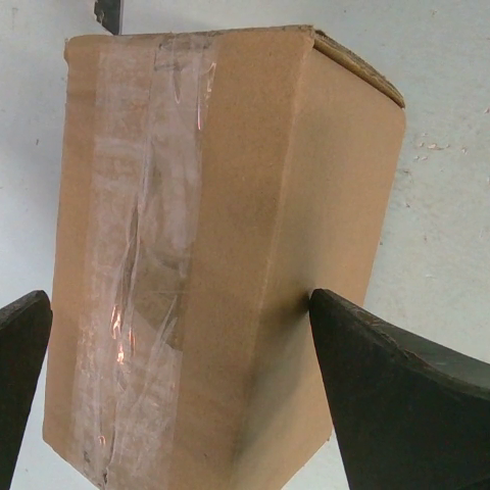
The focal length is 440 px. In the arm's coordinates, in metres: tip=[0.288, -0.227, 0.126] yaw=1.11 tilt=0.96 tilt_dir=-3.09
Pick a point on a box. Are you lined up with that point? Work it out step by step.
Box: pixel (233, 132)
Going straight down, the gripper lands at: (179, 298)
Offset right in the picture ≈ 0.027 m
Offset up in the picture ≈ 0.051 m
Picture right, in the arm's axes = (cos(yaw), sin(yaw)) = (cos(1.11), sin(1.11)) = (0.445, 0.896)
Picture up, in the arm's axes = (-sin(yaw), cos(yaw)) = (-0.896, 0.445)
Move = offset right × picture right + offset up × picture up = 0.027 × (0.445, 0.896) + 0.051 × (-0.896, 0.445) = (-0.034, 0.047) m
Target = tip + move = (0.288, -0.227) + (-0.034, 0.047) = (0.254, -0.180) m
Length of the move = √((-0.034)² + 0.047²) = 0.058 m
Lined up (within 0.02 m)? 0.058 ≥ 0.02, so no
